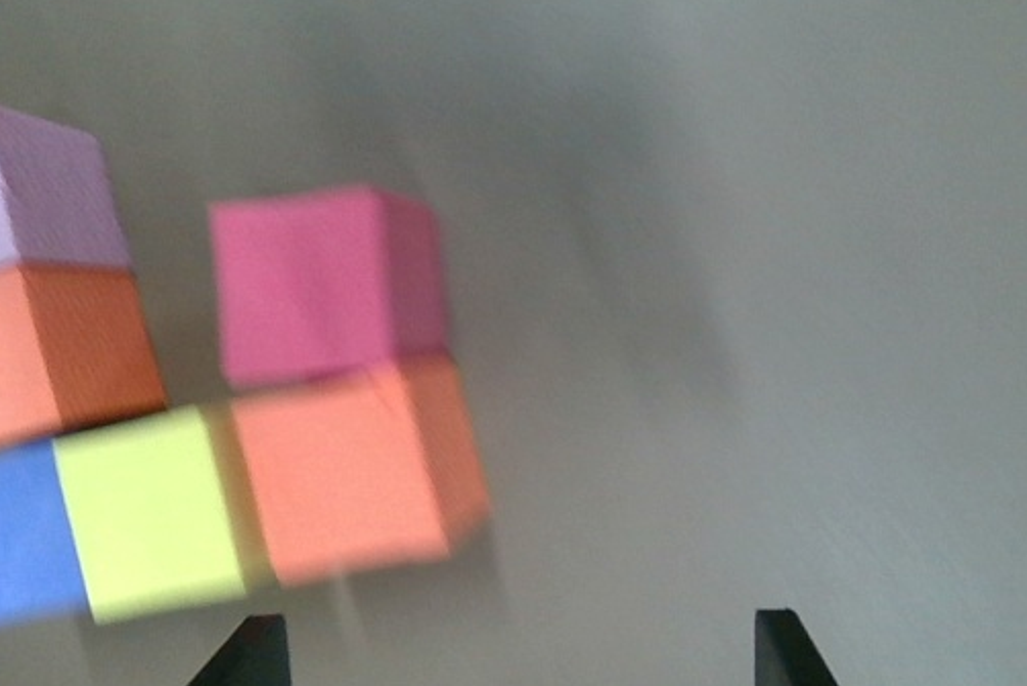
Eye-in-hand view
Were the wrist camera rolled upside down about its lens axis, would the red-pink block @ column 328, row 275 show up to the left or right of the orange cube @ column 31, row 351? Left.
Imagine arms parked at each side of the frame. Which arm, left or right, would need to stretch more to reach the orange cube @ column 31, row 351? Right.
